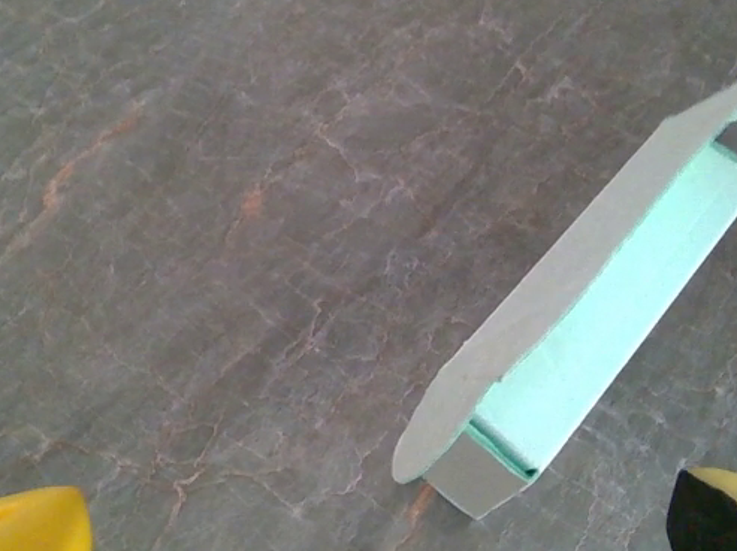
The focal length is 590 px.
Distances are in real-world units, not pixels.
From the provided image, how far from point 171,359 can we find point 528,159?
22.9 cm

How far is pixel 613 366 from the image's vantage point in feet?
0.601

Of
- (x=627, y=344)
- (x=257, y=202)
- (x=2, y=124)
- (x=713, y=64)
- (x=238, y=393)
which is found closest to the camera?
(x=627, y=344)

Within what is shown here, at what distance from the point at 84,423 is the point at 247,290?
0.323ft

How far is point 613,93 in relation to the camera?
1.225 feet

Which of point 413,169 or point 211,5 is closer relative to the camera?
point 413,169

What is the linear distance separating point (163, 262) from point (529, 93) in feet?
0.802

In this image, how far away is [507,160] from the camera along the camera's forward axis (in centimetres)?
34.7

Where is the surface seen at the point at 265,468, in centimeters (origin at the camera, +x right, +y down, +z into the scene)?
(-4.7, 8.7, 26.4)

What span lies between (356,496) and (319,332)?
81 mm

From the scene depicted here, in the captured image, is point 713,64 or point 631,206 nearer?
point 631,206

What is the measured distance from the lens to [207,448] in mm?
268

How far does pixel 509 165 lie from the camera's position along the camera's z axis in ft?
1.132

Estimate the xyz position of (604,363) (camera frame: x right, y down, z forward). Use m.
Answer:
(0.074, 0.028, 0.184)

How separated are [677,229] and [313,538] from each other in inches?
7.53

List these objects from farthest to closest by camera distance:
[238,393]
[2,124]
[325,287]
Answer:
[2,124], [325,287], [238,393]

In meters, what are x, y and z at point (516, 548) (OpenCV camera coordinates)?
(0.064, 0.118, 0.250)

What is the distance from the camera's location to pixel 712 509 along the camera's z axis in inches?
3.22

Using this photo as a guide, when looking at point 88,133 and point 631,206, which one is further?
point 88,133

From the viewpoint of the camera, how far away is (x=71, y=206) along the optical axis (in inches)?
12.87

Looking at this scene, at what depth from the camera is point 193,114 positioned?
0.359 meters

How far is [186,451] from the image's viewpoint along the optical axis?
0.875 feet

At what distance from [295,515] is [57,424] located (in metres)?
0.119
